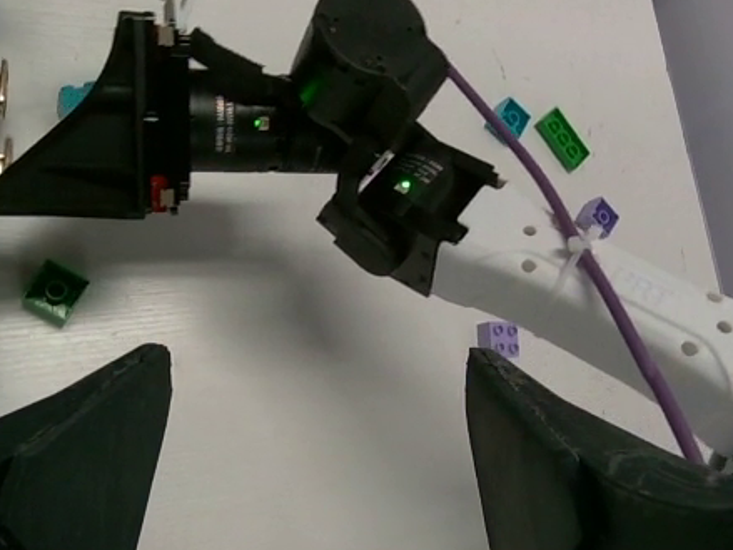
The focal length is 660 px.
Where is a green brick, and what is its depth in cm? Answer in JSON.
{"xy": [553, 129], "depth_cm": 68.9}
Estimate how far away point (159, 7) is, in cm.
52.9
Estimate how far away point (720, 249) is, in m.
0.830
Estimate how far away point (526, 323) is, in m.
0.363
